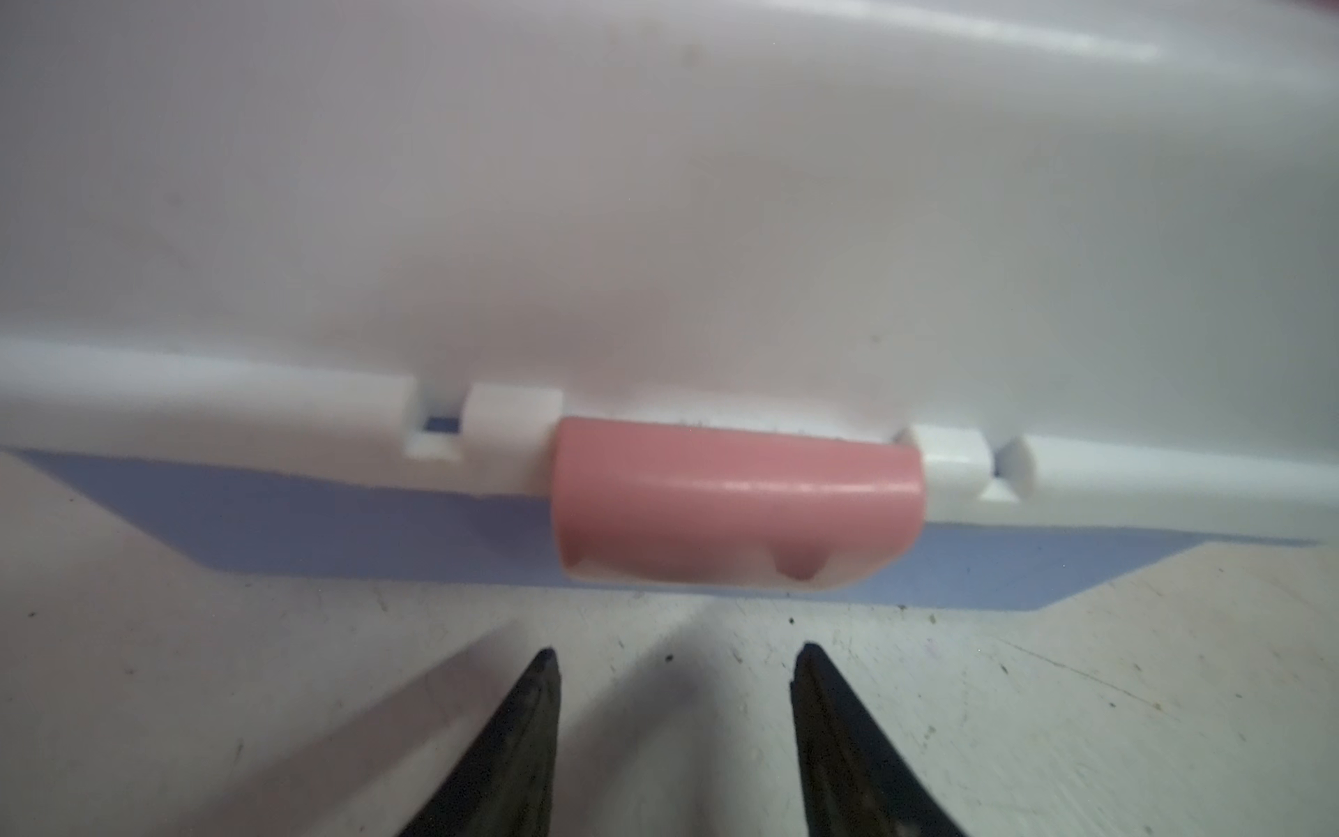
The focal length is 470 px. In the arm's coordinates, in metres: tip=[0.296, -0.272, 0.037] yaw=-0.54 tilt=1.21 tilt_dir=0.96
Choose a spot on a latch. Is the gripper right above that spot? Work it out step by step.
Latch: pixel (735, 501)
Going straight down, the gripper lands at: (670, 681)
Error right in the picture: about -0.001 m
Error up in the picture: about 0.005 m
Picture right, in the arm's axes = (cos(yaw), sin(yaw)) = (cos(-0.54), sin(-0.54)) = (0.858, -0.514)
Picture up, in the arm's axes = (-sin(yaw), cos(yaw)) = (0.514, 0.858)
Move = error right * picture right + error up * picture up = -0.001 * (0.858, -0.514) + 0.005 * (0.514, 0.858) = (0.002, 0.005) m
Goal = tip + move = (0.296, -0.272) + (0.002, 0.005) = (0.298, -0.267) m
Distance to move = sqrt(0.002^2 + 0.005^2) = 0.005 m
Lined up (within 0.02 m)? 0.005 < 0.02, so yes
